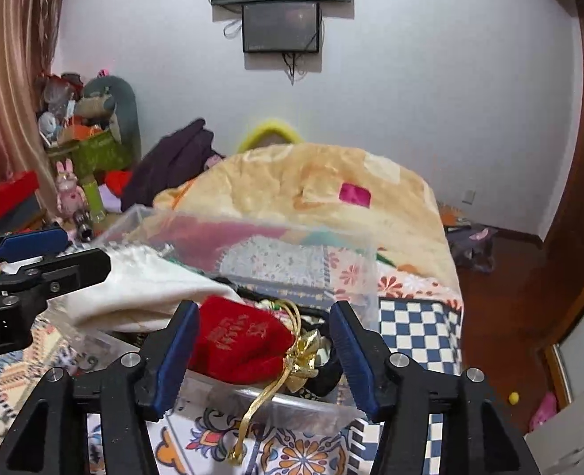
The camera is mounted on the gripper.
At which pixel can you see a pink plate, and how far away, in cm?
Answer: I can't find the pink plate in this picture.
Does the photo show a gold ribbon? (Y/N)
Answer: Y
Find the distance between point 471,171 and the camera.
Answer: about 142.5 cm
distance camera the red velvet pouch
Answer: about 13.2 cm
